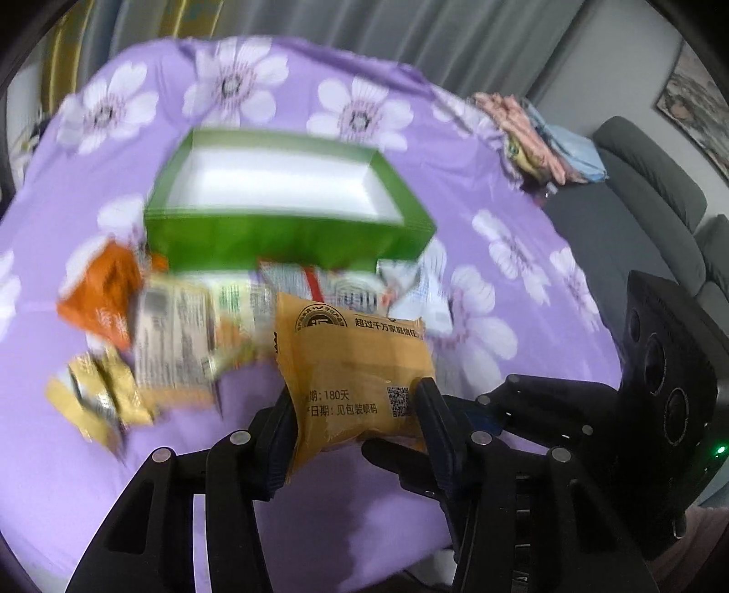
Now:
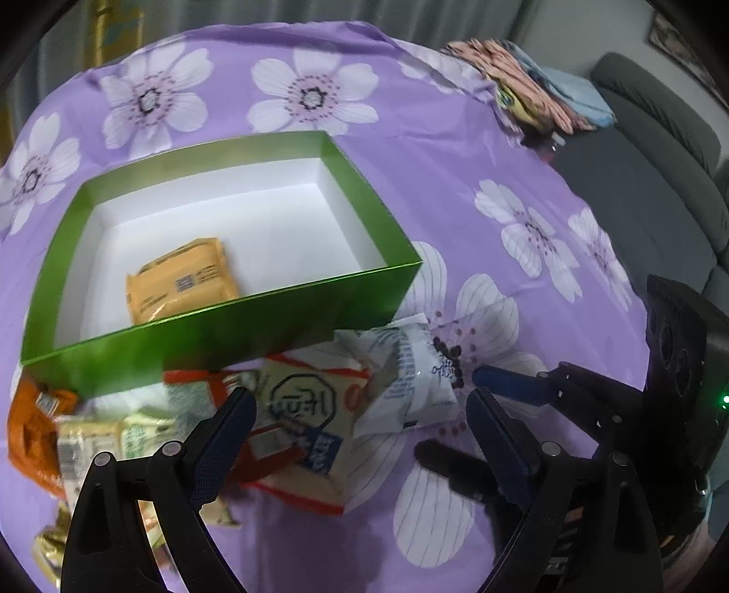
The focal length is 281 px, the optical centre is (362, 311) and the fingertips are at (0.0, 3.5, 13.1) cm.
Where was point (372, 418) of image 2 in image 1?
[400, 308]
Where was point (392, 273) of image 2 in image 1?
[417, 233]
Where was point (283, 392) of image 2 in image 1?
[342, 285]
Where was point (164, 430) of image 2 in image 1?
[258, 291]
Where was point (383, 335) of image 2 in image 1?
[410, 268]
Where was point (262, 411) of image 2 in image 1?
[329, 294]
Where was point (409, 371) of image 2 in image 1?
[426, 286]
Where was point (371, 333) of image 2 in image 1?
[402, 265]
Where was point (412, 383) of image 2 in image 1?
[427, 294]
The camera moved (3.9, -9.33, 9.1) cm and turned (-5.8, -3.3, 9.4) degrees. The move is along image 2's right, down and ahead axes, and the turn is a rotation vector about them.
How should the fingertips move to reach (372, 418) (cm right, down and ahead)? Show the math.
Match in image 1: (400, 308)
Lens distortion: small
Without the rotation = (400, 308) rotated by (5.8, 3.3, -9.4) degrees = (414, 272)
Parallax in y = 272 − 418 = -146 px
Pixels from centre = 272 − 311 = -39 px
Depth = (focal length × move down − pixels from centre × move ahead) / parallax = (281 × (-9.33) − (-39) × 9.1) / (-146) = (-2621.73 − (-354.9)) / (-146) = -2266.83 / (-146) = 15.5 cm
Right of the camera ≈ 0.6 cm
Down from the camera ≈ 6.2 cm
Offset = (right, down, depth) − fingertips = (0.6, 6.2, 15.5) − (0.0, 3.5, 13.1) = (0.6, 2.7, 2.4) cm
Between the fingers? no
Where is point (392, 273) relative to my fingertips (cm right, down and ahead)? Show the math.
Match in image 1: (417, 233)
Lens distortion: too large to triangulate
Estimated depth ≈ 15.7 cm
Right of the camera = (x − centre x) × depth / focal length = (392 − 362) × 15.7 / 281 = 1.7 cm
Down from the camera = (y − centre y) × depth / focal length = (273 − 311) × 15.7 / 281 = -2.1 cm
Offset = (right, down, depth) − fingertips = (1.7, -2.1, 15.7) − (0.0, 3.5, 13.1) = (1.7, -5.6, 2.6) cm
Between the fingers? no
